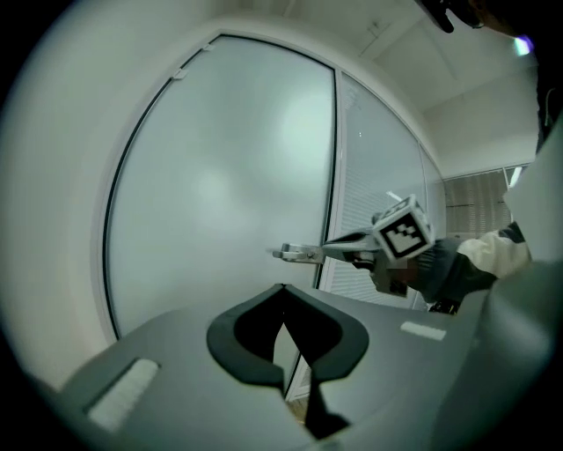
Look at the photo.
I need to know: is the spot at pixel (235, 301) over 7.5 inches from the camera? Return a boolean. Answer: true
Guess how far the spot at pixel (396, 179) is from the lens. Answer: 28.5 inches
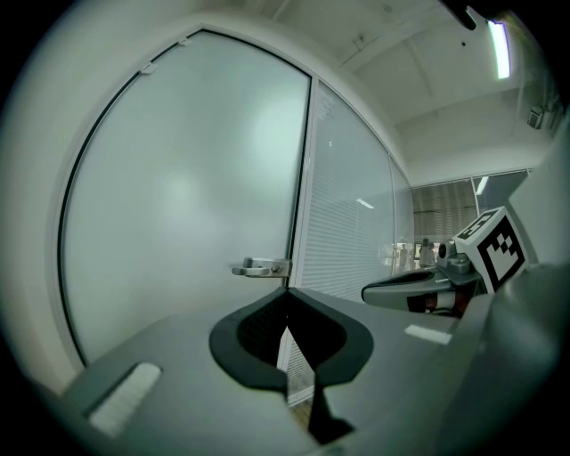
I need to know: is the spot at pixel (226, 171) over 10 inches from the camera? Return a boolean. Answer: true
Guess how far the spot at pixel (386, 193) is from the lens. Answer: 42.4 inches
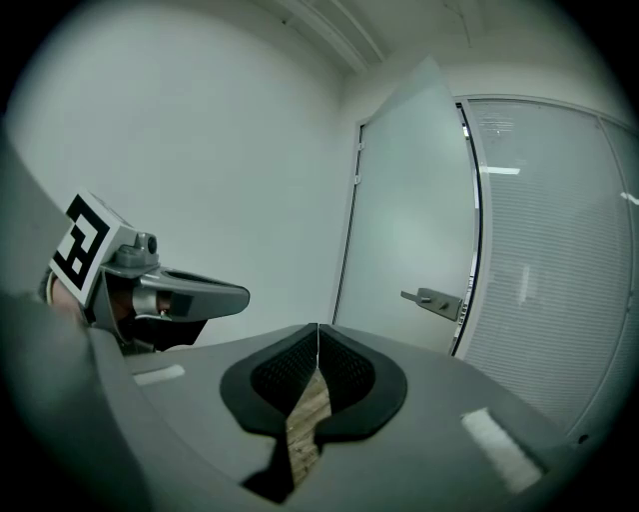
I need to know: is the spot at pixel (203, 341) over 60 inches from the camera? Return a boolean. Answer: false
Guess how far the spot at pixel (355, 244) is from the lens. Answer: 42.9 inches
